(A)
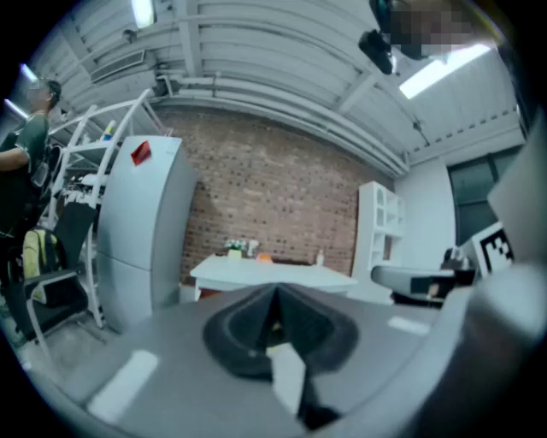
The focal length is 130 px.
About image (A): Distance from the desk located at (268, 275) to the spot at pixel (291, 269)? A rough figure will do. ~0.3 m
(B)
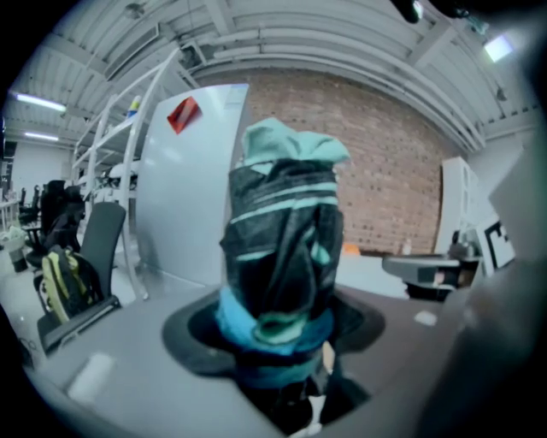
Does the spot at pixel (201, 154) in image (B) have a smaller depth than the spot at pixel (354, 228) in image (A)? yes
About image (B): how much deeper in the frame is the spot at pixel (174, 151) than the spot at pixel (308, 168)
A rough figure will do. ~0.3 m
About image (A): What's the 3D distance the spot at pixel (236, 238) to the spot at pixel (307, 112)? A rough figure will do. ~1.7 m
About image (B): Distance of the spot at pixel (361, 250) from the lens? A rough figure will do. ~1.0 m
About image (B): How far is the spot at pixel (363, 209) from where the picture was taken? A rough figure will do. ~0.9 m
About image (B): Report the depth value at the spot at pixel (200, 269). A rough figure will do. ~0.5 m
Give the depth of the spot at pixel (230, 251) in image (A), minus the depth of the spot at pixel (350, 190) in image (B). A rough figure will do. 0.2 m
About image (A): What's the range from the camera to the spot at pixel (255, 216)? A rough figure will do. ~1.3 m
